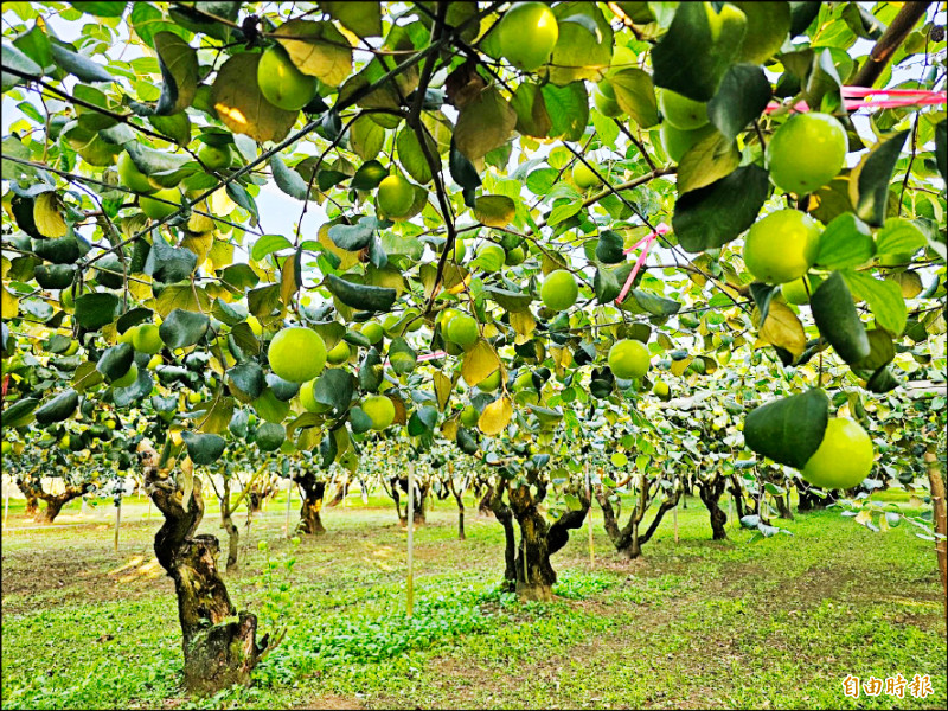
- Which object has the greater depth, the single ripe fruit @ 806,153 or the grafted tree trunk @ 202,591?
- The grafted tree trunk lies farther out.
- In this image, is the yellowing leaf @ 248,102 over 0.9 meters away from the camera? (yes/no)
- No.
